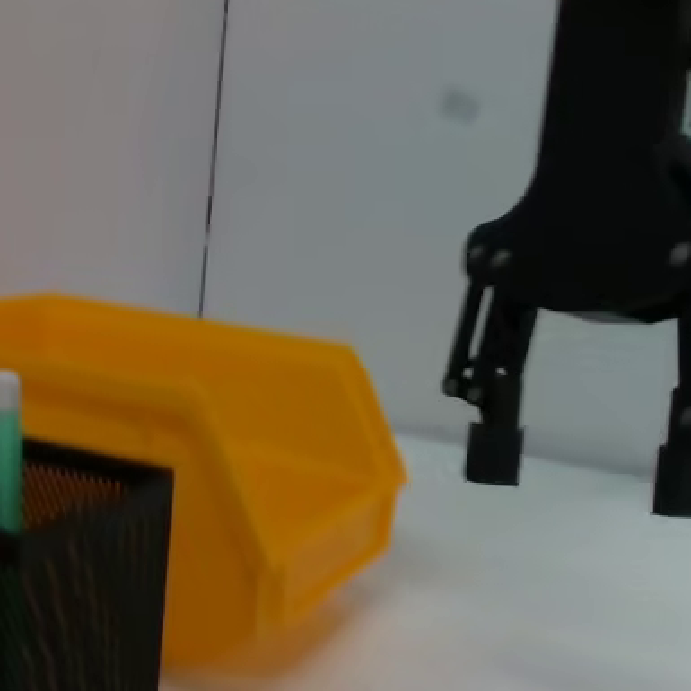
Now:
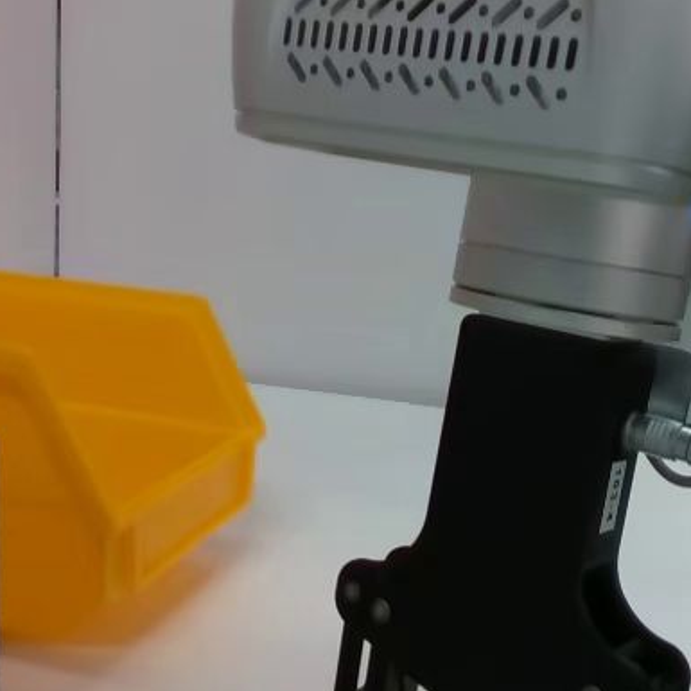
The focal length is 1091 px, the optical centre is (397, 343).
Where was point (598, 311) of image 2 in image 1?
moved
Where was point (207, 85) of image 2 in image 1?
[356, 141]
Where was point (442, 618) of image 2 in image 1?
moved
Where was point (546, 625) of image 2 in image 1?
moved
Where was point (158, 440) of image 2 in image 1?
[303, 482]
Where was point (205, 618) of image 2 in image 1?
[342, 660]
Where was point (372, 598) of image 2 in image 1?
moved
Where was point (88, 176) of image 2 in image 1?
[238, 224]
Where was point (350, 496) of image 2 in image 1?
[481, 550]
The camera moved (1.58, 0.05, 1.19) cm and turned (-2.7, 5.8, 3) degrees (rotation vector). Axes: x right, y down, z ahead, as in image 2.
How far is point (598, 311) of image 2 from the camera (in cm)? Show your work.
Match in image 1: it moved, so can't triangulate
Estimated depth: about 19.0 cm
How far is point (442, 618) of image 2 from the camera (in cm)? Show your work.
Match in image 1: it moved, so can't triangulate
Estimated depth: about 21.5 cm
